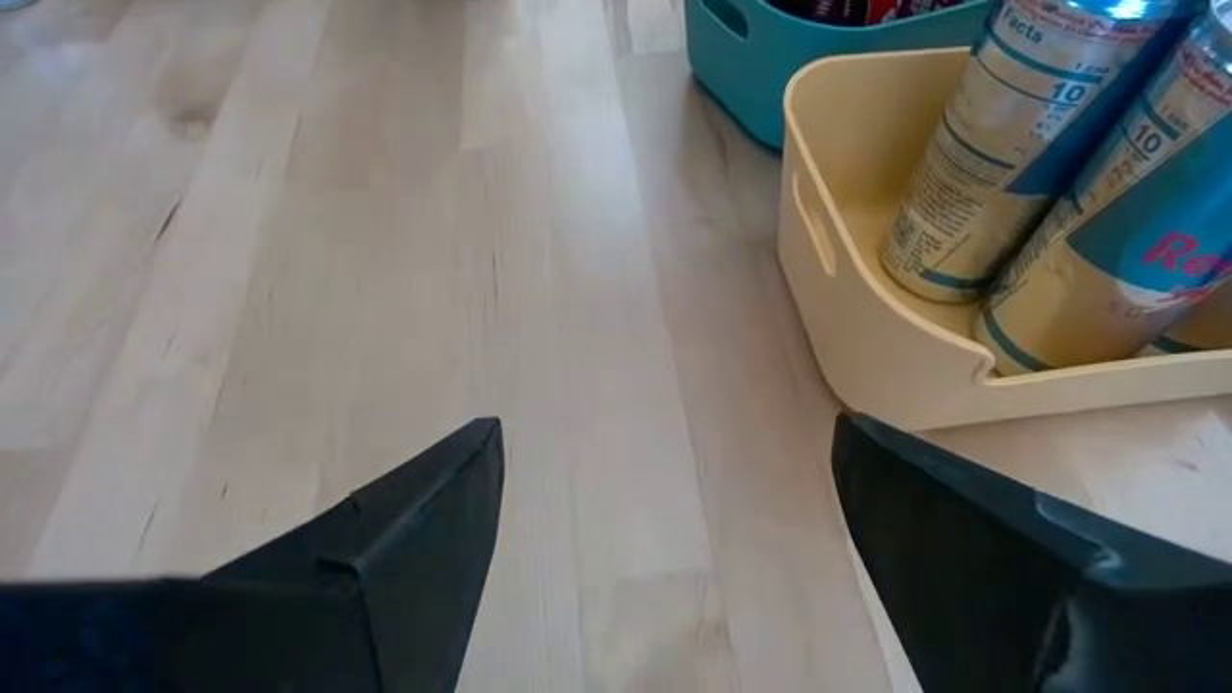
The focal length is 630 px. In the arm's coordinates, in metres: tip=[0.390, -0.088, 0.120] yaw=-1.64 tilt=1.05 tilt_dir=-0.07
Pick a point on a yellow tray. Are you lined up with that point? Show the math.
Yellow tray: pixel (867, 328)
Where the gripper would land if lowered vertically: (647, 637)
Gap right in the picture ≈ 0.070 m
Gap up in the picture ≈ 0.077 m
Picture right, in the arm's axes = (cos(yaw), sin(yaw)) = (cos(-1.64), sin(-1.64)) = (-0.069, -0.998)
Picture up, in the arm's axes = (-sin(yaw), cos(yaw)) = (0.998, -0.069)
Move = gap right × picture right + gap up × picture up = 0.070 × (-0.069, -0.998) + 0.077 × (0.998, -0.069) = (0.072, -0.075) m
New position = tip + move = (0.390, -0.088) + (0.072, -0.075) = (0.462, -0.163) m
Length of the move = √(0.072² + (-0.075)²) = 0.104 m
Lined up (within 0.02 m)? 0.104 ≥ 0.02, so no
